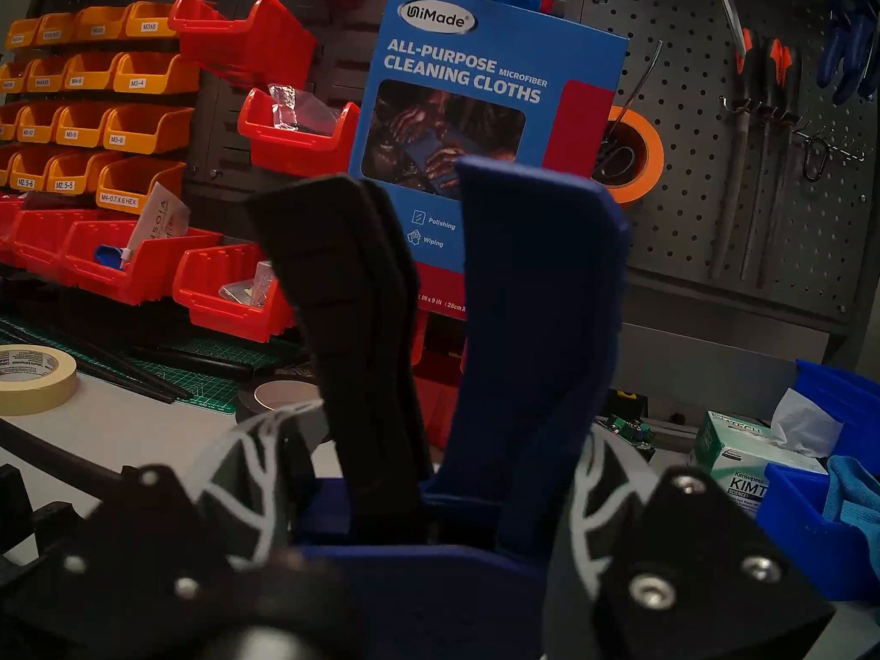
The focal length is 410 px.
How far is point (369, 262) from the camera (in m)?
0.077
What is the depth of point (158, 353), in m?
0.473
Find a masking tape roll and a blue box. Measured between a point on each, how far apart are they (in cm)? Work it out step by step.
Masking tape roll: pixel (14, 391), depth ≈ 29.2 cm
Blue box: pixel (471, 74), depth ≈ 28.9 cm
Offset in the image plane ≈ 45.2 cm
Depth offset = 29.2 - 28.9 = 0.3 cm
Distance = sqrt(offset in the image plane^2 + depth offset^2) = sqrt(45.2^2 + 0.3^2) = 45.2 cm
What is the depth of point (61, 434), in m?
0.297
